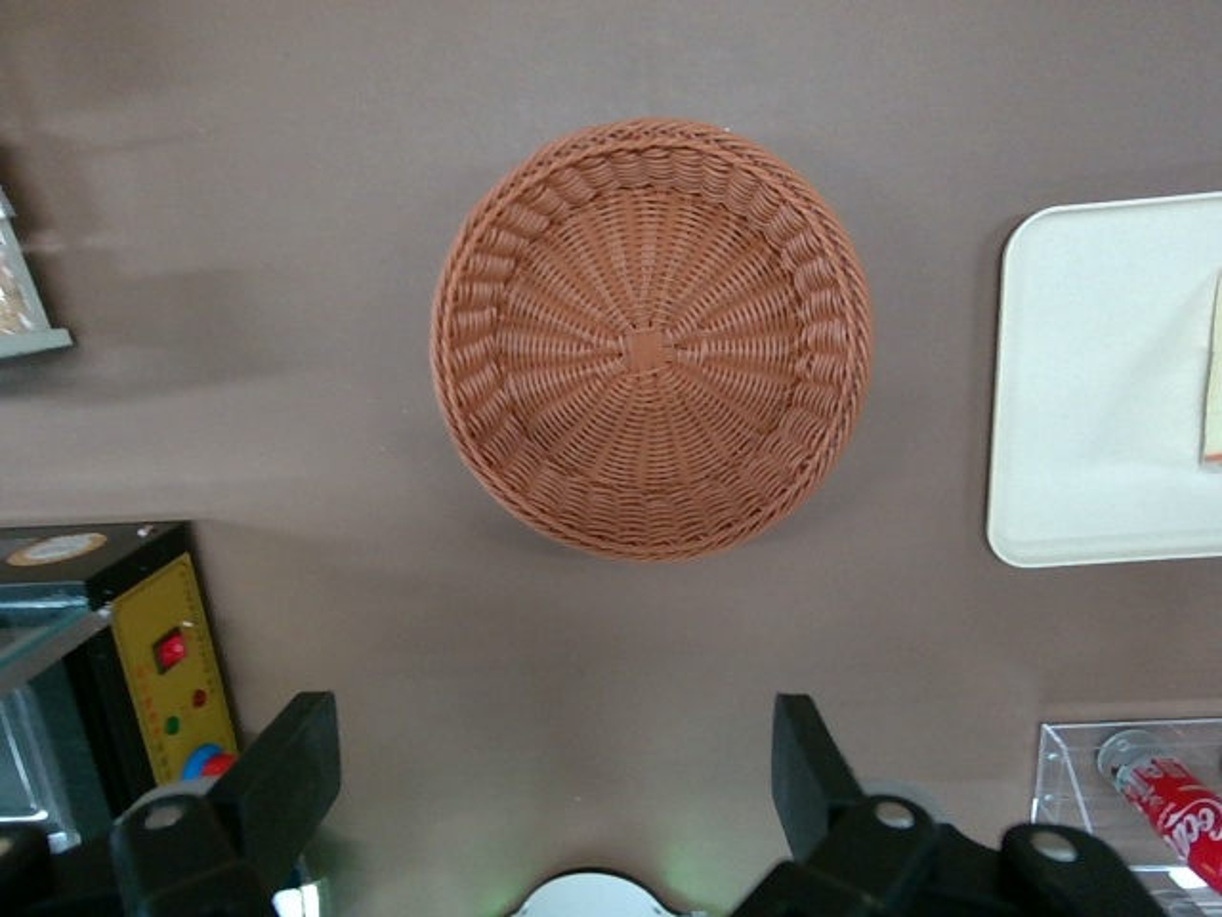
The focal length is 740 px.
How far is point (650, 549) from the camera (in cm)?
53.3
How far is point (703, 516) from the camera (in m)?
0.544
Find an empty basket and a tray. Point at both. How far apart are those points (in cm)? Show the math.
Empty basket: at (650, 339), depth ≈ 53.1 cm
Tray: at (1089, 383), depth ≈ 53.6 cm
Offset in the image plane ≈ 32.2 cm
Depth offset = 53.6 − 53.1 = 0.5 cm
Total distance = √(offset in the image plane² + depth offset²) = √(32.2² + 0.5²) = 32.2 cm
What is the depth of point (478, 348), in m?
0.522
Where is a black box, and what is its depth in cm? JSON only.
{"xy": [163, 660], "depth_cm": 55.4}
